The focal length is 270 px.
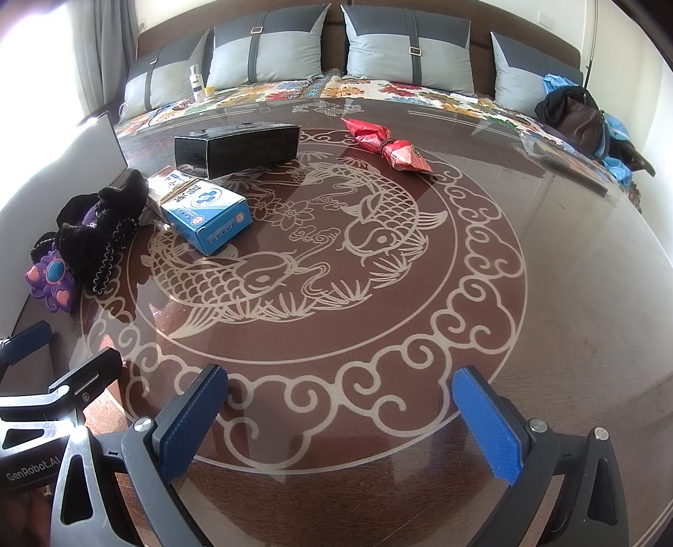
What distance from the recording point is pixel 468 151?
269 millimetres

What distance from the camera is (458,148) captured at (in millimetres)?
271

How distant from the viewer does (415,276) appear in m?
0.147

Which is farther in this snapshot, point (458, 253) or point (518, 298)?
point (458, 253)

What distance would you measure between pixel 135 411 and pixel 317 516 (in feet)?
0.335

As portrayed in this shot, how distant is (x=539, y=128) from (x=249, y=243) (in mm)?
1168

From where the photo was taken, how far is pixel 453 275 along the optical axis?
148 millimetres

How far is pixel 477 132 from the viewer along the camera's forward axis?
0.325 metres

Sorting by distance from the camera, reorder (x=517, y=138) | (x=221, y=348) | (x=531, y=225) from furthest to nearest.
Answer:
(x=517, y=138)
(x=531, y=225)
(x=221, y=348)

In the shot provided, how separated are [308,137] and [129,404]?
0.297 m

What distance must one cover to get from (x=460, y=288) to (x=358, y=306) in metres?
0.061

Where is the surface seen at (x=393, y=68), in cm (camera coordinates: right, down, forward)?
(22.4, -83.3, 82.4)

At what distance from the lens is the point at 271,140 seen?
204mm

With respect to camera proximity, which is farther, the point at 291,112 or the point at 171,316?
the point at 291,112

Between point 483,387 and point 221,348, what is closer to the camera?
point 483,387

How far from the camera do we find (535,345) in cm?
11.6

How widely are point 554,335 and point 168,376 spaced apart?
21.9 cm

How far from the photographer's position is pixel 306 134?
28.4 cm

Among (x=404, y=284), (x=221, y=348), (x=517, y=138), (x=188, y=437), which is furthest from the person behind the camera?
(x=517, y=138)

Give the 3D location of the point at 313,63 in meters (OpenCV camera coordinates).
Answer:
(-0.099, -0.893, 0.866)

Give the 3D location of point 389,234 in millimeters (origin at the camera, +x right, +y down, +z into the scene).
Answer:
(34, -25, 169)

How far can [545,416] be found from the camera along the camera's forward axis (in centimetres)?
9.0

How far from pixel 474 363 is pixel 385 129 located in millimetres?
219
